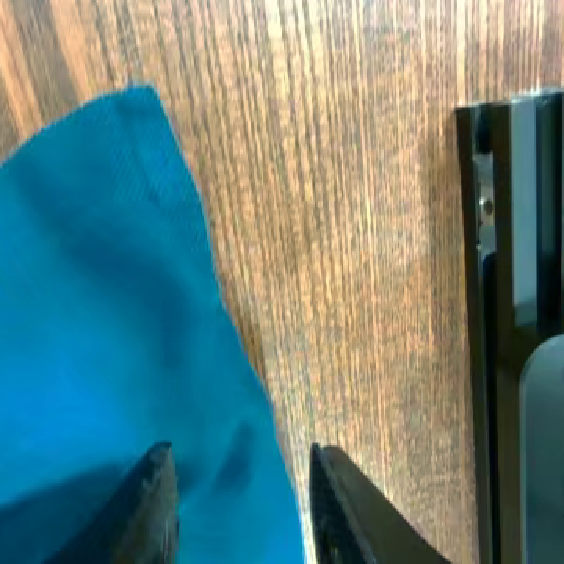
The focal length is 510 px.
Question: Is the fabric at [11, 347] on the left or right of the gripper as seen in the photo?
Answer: Left.

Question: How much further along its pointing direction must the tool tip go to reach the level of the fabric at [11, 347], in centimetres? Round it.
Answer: 3 centimetres.

